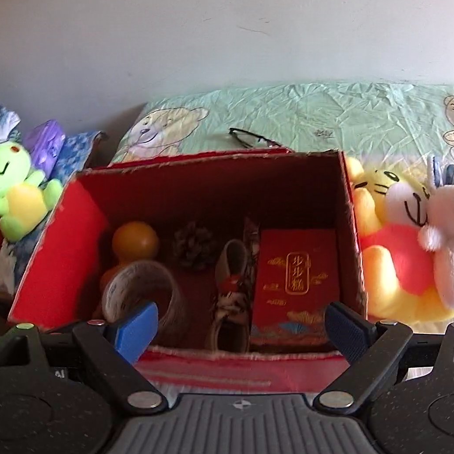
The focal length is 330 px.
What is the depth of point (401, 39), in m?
0.498
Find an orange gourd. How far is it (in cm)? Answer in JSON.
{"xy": [135, 239], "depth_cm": 35.0}
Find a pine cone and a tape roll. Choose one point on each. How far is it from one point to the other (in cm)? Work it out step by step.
Pine cone: pixel (194, 245), depth: about 34.6 cm
Tape roll: pixel (140, 291), depth: about 33.4 cm
Difference across the image: about 7.6 cm
Depth difference = 34.6 - 33.4 = 1.2 cm
Distance = sqrt(difference across the image^2 + depth difference^2) = sqrt(7.6^2 + 1.2^2) = 7.7 cm
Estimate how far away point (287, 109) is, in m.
0.548
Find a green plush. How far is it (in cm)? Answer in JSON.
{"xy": [7, 190], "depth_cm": 42.3}
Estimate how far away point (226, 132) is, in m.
0.530
